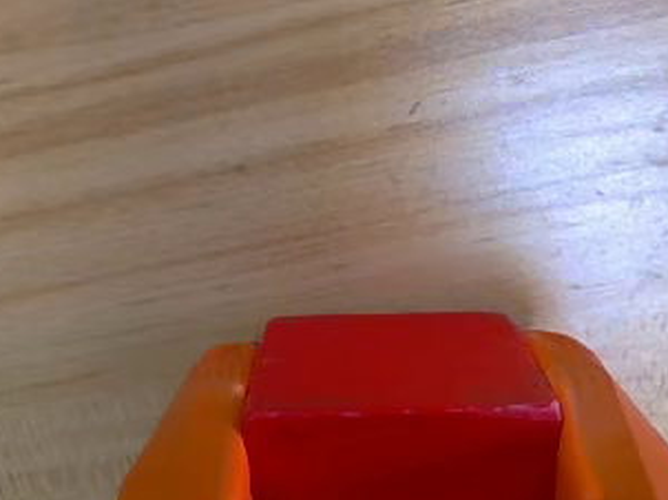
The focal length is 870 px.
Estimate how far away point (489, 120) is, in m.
0.139
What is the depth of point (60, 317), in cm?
15.3
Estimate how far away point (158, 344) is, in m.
0.154
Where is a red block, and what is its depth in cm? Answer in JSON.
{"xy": [399, 434], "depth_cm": 10.8}
